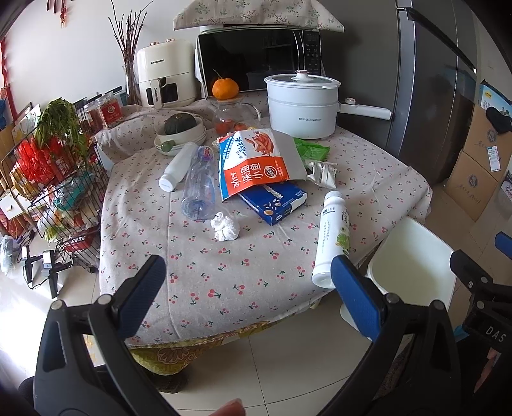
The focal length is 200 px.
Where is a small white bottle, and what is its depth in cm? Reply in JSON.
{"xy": [178, 166], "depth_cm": 42.8}
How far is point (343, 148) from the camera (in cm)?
50.2
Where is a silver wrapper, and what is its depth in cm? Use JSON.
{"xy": [322, 174], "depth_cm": 37.8}
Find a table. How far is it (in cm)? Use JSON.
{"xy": [224, 282], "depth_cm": 25.1}
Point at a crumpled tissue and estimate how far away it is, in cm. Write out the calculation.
Position in the image: (226, 227)
Opposite edges: (214, 216), (234, 239)
Span in the image = sqrt((234 - 214)^2 + (239 - 216)^2) = 30 px
True span: about 4.9 cm
Depth = focal length * true span / span in the image = 200 * 4.9 / 30 = 32.7 cm
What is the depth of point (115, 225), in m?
0.339
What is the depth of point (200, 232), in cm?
32.7
